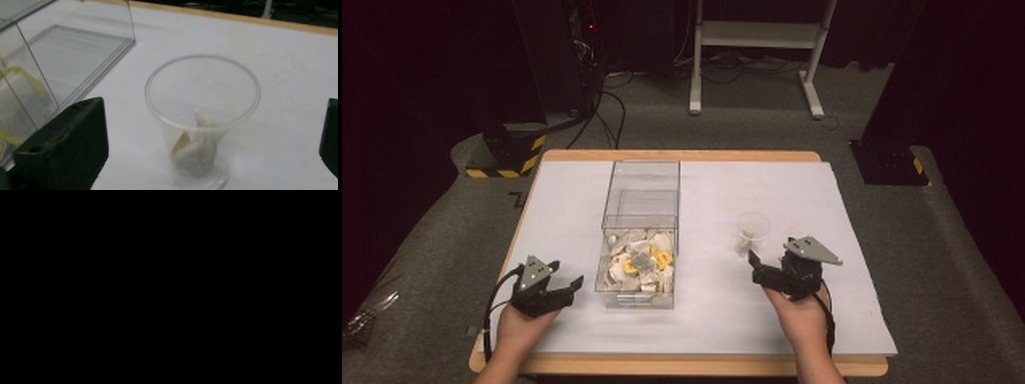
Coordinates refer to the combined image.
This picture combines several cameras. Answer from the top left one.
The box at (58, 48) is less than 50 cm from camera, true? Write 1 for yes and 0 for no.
1

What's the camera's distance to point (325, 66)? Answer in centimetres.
about 31.4 cm

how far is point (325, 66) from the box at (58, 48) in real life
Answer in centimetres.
about 30.5 cm

